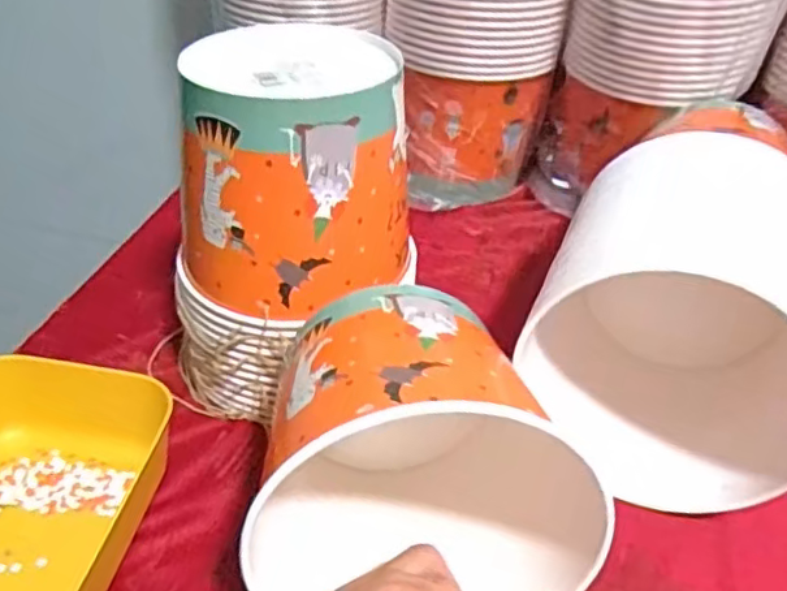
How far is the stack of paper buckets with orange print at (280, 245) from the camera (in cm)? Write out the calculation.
Endpoints: (267, 25), (267, 422)
Actual span ~ 25.9 cm
Span in the image = 422 - 25 = 397 px
Focal length ~ 740 px
Distance from the camera = focal length * actual span / span in the image = 740 * 25.9 / 397 = 48.3 cm
